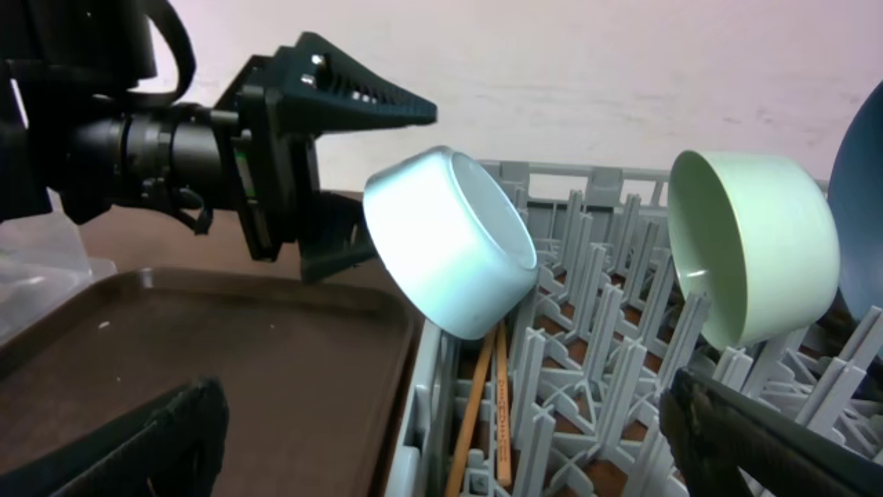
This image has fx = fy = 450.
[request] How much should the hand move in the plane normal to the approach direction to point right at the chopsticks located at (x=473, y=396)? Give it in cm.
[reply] right by 2.3, down by 14.2
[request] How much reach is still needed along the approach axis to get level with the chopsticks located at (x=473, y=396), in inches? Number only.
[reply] 6.2
